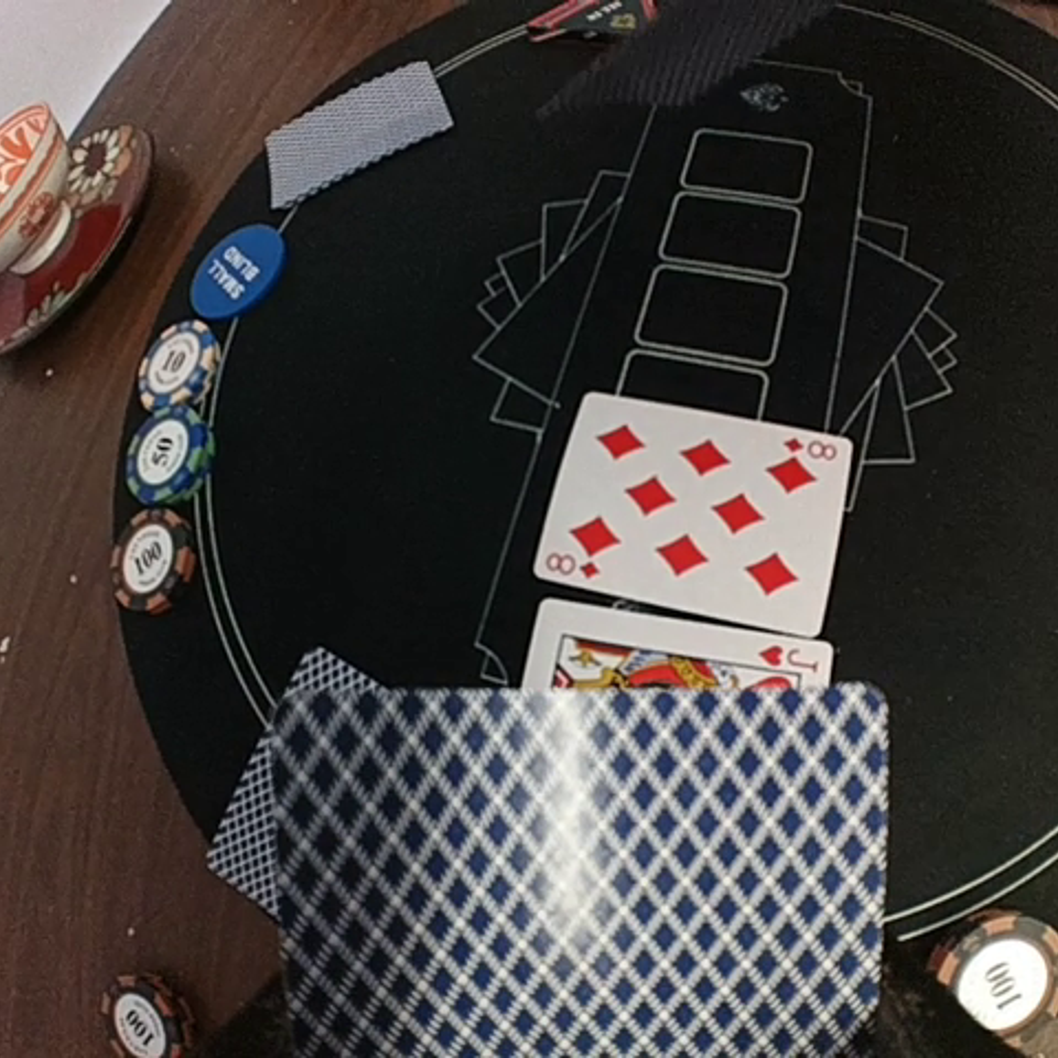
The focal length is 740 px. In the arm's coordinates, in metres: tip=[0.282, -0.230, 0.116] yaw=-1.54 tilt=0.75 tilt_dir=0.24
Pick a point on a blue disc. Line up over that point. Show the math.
Blue disc: pixel (241, 270)
Going straight down, the gripper lands at: (605, 935)
Gap right in the image ≈ -0.174 m
Gap up in the image ≈ 0.218 m
Image right, in the arm's axes = (cos(yaw), sin(yaw)) = (cos(-1.54), sin(-1.54)) = (0.031, -1.000)
Image up, in the arm's axes = (-sin(yaw), cos(yaw)) = (1.000, 0.031)
Move = gap right × image right + gap up × image up = -0.174 × (0.031, -1.000) + 0.218 × (1.000, 0.031) = (0.213, 0.181) m
Goal = tip + move = (0.282, -0.230) + (0.213, 0.181) = (0.495, -0.049) m
Distance to move = √(0.213² + 0.181²) = 0.280 m
Lined up before moving (within 0.02 m)? 0.280 ≥ 0.02, so no
